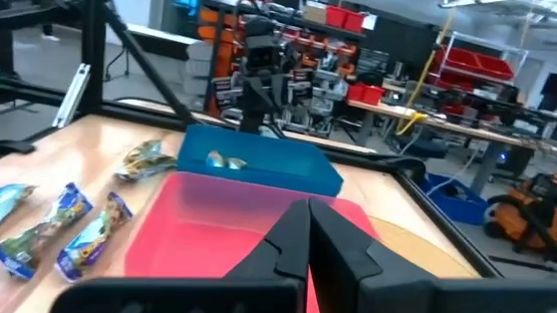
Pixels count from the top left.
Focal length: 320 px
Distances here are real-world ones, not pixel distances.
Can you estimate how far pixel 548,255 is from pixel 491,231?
14 inches

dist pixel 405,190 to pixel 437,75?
128 inches

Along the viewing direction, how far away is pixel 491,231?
93 inches

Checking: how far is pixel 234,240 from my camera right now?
16 inches

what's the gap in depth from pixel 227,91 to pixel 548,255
64 inches

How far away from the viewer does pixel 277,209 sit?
17 inches

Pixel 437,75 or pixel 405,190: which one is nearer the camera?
pixel 405,190

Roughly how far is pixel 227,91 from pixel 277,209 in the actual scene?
10 inches

